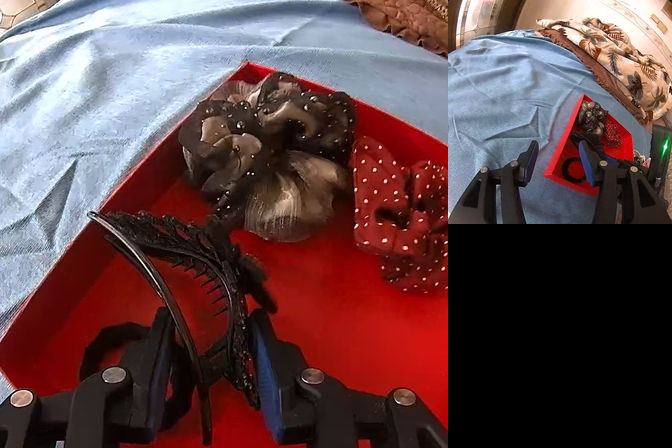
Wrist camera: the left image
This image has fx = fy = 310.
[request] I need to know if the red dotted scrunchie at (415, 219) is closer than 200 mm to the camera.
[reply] yes
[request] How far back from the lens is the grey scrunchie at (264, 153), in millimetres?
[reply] 143 mm
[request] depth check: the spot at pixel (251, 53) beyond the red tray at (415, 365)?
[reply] yes
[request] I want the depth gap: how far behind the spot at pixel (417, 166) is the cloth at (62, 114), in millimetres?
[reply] 91 mm
